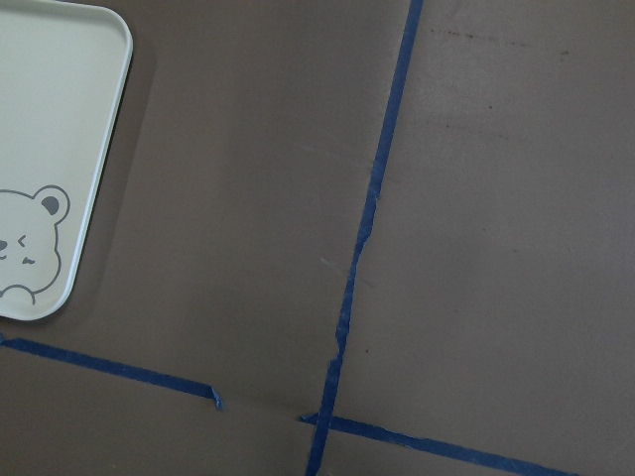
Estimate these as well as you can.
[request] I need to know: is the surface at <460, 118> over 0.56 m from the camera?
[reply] No.
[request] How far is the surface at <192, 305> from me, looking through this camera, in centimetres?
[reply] Approx. 36.8 cm.
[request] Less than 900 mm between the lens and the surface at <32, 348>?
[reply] Yes.
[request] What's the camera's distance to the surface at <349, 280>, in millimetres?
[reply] Approx. 362 mm.
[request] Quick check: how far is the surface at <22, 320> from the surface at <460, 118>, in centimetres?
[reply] Approx. 39.4 cm.
